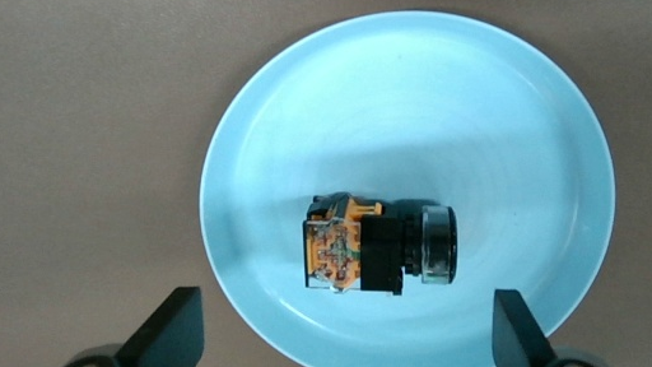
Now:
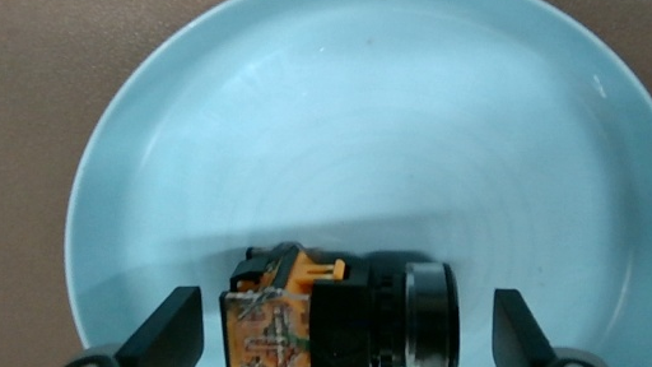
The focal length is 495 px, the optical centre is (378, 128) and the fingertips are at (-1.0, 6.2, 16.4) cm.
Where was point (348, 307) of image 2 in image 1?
[385, 232]
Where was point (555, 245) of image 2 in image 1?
[525, 195]
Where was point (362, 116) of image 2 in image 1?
[394, 106]
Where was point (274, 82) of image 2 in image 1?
[335, 84]
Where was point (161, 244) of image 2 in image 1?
[255, 192]
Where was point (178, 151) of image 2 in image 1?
[269, 129]
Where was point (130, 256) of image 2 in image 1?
[235, 201]
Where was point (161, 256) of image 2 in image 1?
[255, 200]
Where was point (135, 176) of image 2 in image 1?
[241, 147]
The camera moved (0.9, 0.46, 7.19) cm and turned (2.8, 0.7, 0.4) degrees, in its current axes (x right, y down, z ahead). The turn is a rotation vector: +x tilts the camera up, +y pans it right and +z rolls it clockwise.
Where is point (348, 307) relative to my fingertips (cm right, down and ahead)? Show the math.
In image 1: (385, 232)
Lens distortion: small
Without the rotation = (385, 232) rotated by (-2.8, -0.7, -0.4) degrees = (380, 257)
Parallax in y = 257 - 307 = -50 px
Pixels from centre = 257 - 128 = 129 px
Depth = (focal length · move down - pixels from centre · move ahead) / parallax = (495 · 0.46 - 129 · 7.19) / (-50) = (227.7 - 927.51) / (-50) = -699.81 / (-50) = 14.0 cm
Right of the camera = (x - centre x) · depth / focal length = (348 - 378) · 14.0 / 495 = -0.8 cm
Down from the camera = (y - centre y) · depth / focal length = (307 - 128) · 14.0 / 495 = 5.1 cm
Offset = (right, down, depth) - fingertips = (-0.8, 5.1, 14.0) - (-1.0, 6.2, 16.4) = (0.2, -1.1, -2.4) cm
Between the fingers? maybe
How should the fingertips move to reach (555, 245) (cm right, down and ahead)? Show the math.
In image 1: (525, 195)
Lens distortion: small
Without the rotation = (525, 195) rotated by (-2.8, -0.7, -0.4) degrees = (520, 219)
Parallax in x = 520 - 555 = -35 px
Pixels from centre = 520 - 378 = 142 px
Depth = (focal length · move right - pixels from centre · move ahead) / parallax = (495 · 0.9 - 142 · 7.19) / (-35) = (445.5 - 1020.98) / (-35) = -575.48 / (-35) = 16.4 cm
Right of the camera = (x - centre x) · depth / focal length = (555 - 378) · 16.4 / 495 = 5.9 cm
Down from the camera = (y - centre y) · depth / focal length = (245 - 128) · 16.4 / 495 = 3.9 cm
Offset = (right, down, depth) - fingertips = (5.9, 3.9, 16.4) - (-1.0, 6.2, 16.4) = (6.9, -2.3, 0.0) cm
Between the fingers? no
